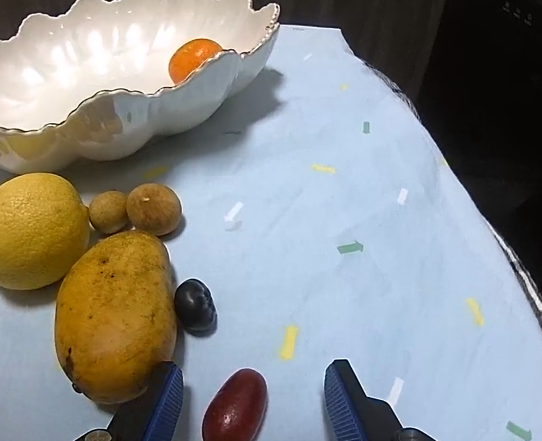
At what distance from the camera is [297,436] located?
11.4 cm

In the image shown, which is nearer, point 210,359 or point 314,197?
point 210,359

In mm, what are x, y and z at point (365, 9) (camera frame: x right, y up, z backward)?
(189, 426, -615)

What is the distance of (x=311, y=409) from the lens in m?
0.12

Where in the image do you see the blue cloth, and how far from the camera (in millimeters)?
(364, 222), 186 millimeters

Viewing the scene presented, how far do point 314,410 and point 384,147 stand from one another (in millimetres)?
172

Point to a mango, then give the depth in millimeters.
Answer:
(115, 316), 107 millimeters

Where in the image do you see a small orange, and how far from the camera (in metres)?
[193, 57], 0.236 metres

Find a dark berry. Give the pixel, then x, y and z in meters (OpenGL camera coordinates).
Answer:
(195, 305), at (-0.029, -0.032, -0.134)

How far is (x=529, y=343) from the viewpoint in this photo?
5.45 inches

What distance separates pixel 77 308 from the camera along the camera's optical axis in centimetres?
10.9

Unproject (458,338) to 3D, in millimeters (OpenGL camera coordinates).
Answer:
(87, -51, -143)

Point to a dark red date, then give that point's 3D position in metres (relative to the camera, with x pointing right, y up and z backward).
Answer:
(234, 413), at (-0.012, -0.063, -0.107)

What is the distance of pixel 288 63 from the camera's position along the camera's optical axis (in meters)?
0.32

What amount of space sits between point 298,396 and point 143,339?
0.205 ft

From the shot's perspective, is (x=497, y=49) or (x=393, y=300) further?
(x=497, y=49)

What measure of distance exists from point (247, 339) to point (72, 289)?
0.235ft

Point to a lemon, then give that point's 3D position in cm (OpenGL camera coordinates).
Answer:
(30, 230), at (-9.6, -0.1, -12.3)

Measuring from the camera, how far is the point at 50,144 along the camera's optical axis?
153mm

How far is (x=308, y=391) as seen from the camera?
0.13m

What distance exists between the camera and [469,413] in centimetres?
12.0

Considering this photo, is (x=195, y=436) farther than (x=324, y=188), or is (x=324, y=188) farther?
(x=324, y=188)

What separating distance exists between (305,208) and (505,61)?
1.703 feet
